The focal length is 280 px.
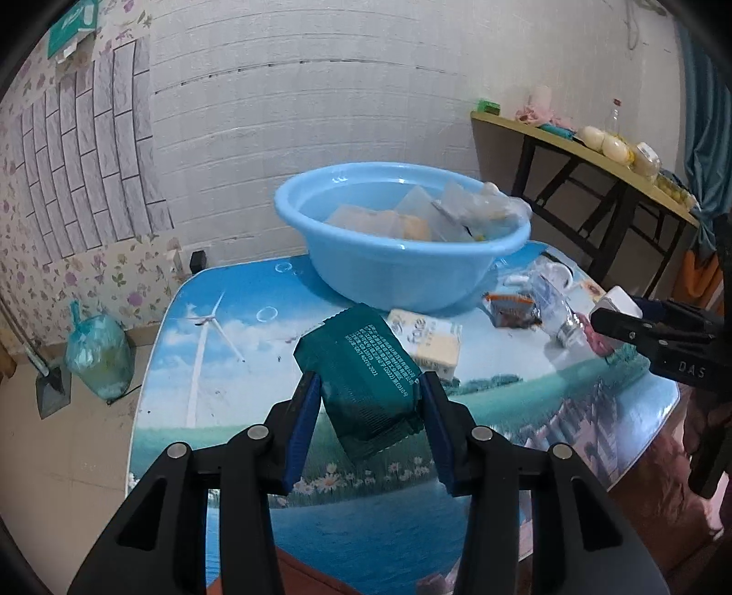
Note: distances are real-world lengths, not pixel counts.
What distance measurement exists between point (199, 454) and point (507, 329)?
26.8cm

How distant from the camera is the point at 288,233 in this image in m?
0.795

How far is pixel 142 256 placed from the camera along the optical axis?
2.193 ft

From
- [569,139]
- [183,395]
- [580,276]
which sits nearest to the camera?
[183,395]

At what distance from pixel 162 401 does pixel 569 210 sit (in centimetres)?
93.6

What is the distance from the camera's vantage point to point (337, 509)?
0.130 m

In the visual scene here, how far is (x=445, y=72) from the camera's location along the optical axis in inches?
22.73

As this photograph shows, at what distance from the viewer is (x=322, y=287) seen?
0.965 feet

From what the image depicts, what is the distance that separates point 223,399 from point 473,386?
19.3 centimetres

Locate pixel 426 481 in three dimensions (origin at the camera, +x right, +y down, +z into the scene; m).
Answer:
(0.038, 0.114, 0.145)

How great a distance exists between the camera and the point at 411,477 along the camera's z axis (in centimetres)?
14.7

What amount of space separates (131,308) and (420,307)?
103.2 cm

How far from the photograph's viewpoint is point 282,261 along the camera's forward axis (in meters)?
0.336

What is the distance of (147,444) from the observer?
0.143 metres

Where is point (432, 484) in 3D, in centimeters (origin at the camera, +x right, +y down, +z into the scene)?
(4.1, 11.5, 14.3)

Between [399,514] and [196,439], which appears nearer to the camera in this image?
[399,514]

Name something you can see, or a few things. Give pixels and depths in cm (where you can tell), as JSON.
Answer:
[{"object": "orange packet", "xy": [510, 309], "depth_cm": 23.5}, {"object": "yellow-white box", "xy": [430, 341], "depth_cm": 20.8}, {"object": "bagged bin", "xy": [97, 352]}, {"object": "blue basin", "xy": [393, 270], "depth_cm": 20.9}, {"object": "dark green snack packet", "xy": [360, 375], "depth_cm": 11.7}, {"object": "side table", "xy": [627, 174]}]

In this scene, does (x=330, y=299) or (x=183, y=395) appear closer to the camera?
(x=183, y=395)
